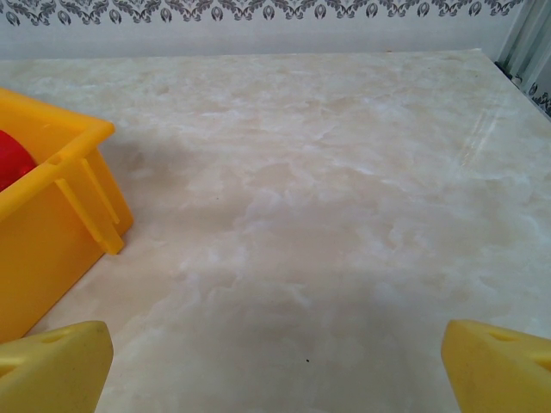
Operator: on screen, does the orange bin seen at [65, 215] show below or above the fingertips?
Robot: above
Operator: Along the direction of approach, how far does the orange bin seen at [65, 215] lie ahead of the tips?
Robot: approximately 0.088 m
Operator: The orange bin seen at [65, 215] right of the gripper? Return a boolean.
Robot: false
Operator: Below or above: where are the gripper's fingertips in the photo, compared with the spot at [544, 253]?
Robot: below
